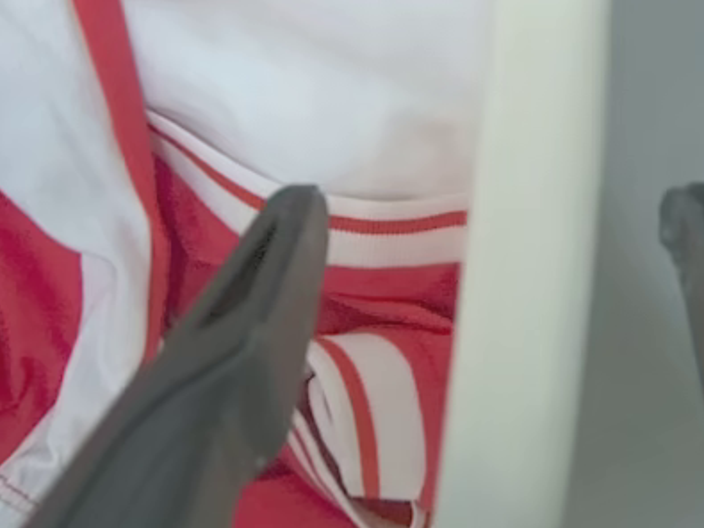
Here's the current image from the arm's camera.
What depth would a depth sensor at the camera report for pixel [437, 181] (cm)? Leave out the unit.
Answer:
17.8
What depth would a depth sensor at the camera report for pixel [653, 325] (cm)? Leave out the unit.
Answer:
21.0
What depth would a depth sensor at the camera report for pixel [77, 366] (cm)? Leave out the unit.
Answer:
20.1
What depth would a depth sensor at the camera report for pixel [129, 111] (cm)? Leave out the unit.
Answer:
18.1
